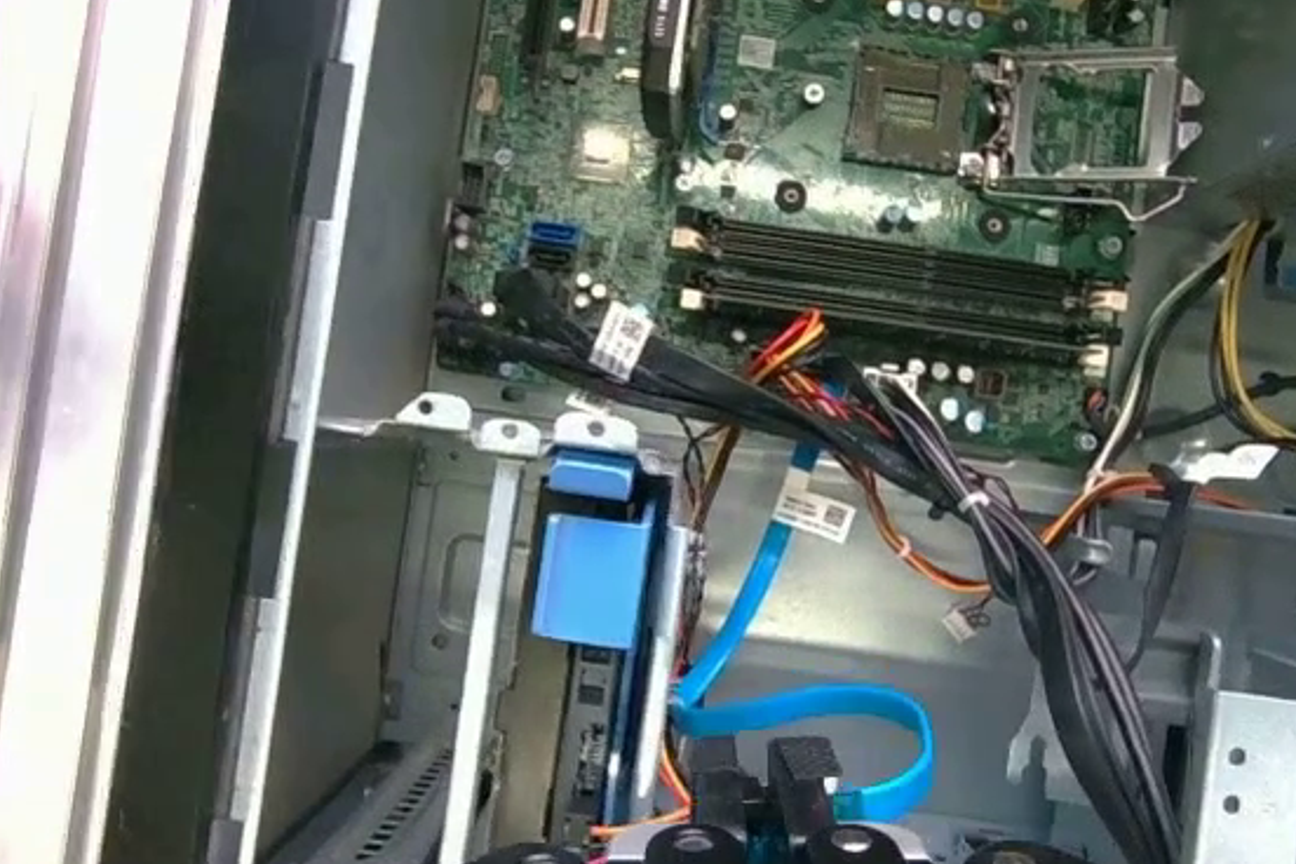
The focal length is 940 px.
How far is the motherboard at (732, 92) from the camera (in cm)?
33.1
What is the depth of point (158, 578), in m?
0.179
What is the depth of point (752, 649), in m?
0.351
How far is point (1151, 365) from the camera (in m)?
0.337
